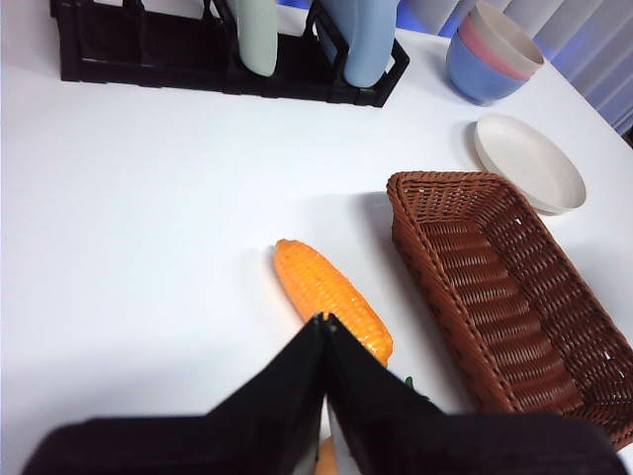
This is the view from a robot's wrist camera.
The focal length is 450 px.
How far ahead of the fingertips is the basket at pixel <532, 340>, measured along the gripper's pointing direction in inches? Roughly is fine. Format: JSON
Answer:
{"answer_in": 11}
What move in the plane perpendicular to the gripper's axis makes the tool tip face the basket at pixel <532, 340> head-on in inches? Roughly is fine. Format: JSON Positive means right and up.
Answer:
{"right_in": 8, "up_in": -7}
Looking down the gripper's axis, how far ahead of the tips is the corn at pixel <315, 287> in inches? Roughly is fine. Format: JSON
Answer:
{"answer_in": 8}
